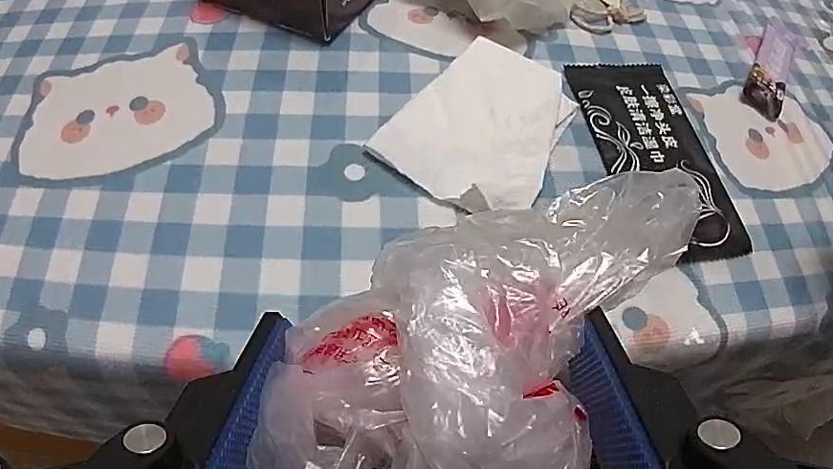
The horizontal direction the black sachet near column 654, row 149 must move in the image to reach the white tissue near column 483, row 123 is left.
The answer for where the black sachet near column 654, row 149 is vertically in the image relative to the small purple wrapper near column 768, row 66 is down.
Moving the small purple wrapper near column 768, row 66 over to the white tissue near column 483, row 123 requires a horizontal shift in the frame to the left.
